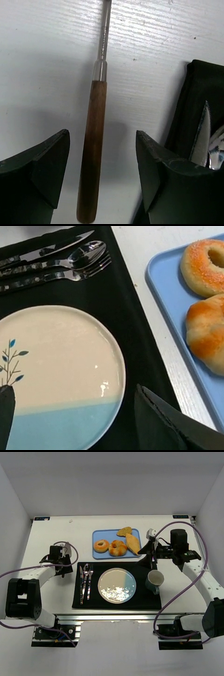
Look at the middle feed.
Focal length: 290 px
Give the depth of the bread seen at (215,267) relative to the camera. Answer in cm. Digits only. 40.1
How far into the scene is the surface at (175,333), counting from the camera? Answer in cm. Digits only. 39.9
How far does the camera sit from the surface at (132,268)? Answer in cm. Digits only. 44.7
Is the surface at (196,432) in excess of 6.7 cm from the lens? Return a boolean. true
